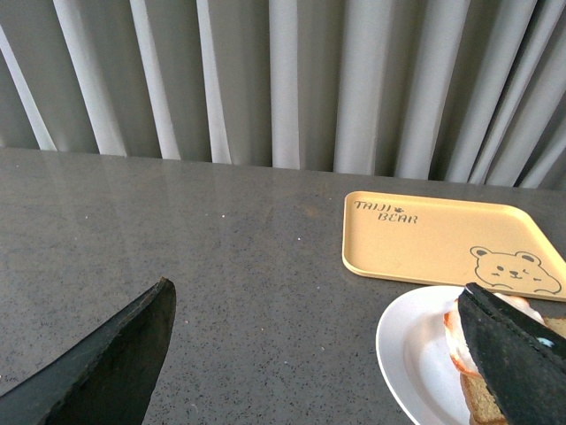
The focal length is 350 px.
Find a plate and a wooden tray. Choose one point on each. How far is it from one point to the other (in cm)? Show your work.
Plate: at (421, 375), depth ~ 34.3 cm
Wooden tray: at (429, 241), depth ~ 53.4 cm
Difference in the image plane ~ 14.7 cm
Depth difference = 53.4 - 34.3 = 19.1 cm
Total distance = sqrt(difference in the image plane**2 + depth difference**2) = sqrt(14.7**2 + 19.1**2) = 24.1 cm
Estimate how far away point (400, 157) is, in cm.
71.7
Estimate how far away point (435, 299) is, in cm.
40.0
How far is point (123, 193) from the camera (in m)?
0.654
